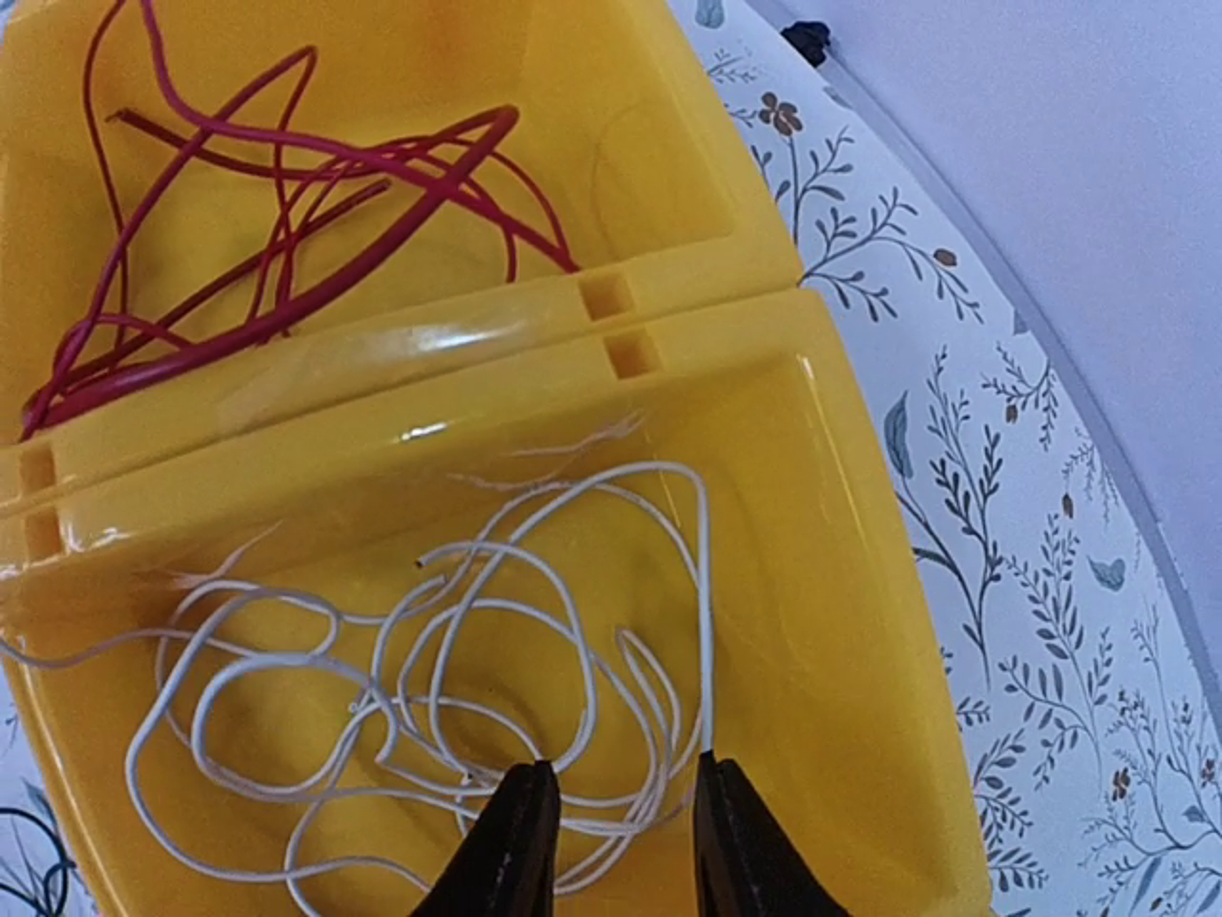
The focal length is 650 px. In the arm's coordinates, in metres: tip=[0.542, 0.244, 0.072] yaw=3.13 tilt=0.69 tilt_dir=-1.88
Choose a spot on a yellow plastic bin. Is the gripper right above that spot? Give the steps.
Yellow plastic bin: pixel (833, 702)
Where the gripper would land: (566, 720)
Error right in the picture ~ 0.042 m
Error up in the picture ~ 0.008 m
Picture right, in the arm's axes = (cos(yaw), sin(yaw)) = (cos(3.13), sin(3.13)) = (-1.000, 0.012)
Picture up, in the arm's axes = (-sin(yaw), cos(yaw)) = (-0.012, -1.000)
Move = error right * picture right + error up * picture up = 0.042 * (-1.000, 0.012) + 0.008 * (-0.012, -1.000) = (-0.042, -0.007) m
Goal = tip + move = (0.542, 0.244) + (-0.042, -0.007) = (0.500, 0.237) m
Distance to move = sqrt((-0.042)**2 + (-0.007)**2) = 0.043 m
Lined up (within 0.02 m)? 0.043 >= 0.02, so no
